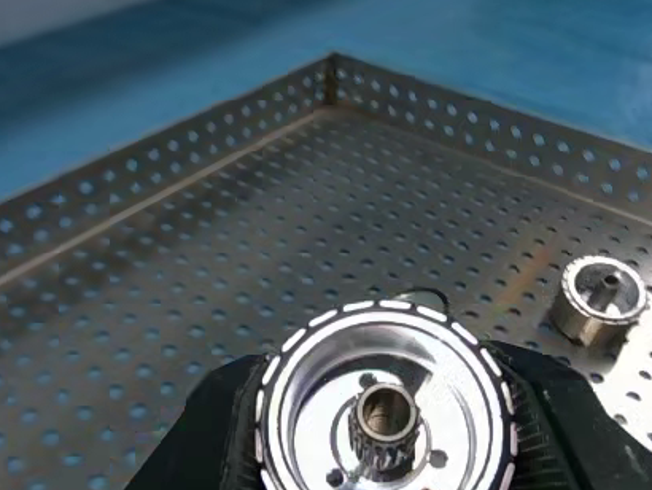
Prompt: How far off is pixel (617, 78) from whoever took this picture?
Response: 20.5 in.

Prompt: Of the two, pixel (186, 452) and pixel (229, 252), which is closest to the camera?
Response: Pixel (186, 452).

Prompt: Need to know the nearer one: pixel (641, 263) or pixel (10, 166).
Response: Pixel (641, 263).

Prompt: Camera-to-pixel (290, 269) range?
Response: 12.7 in.

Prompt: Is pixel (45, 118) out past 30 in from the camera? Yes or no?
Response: No.

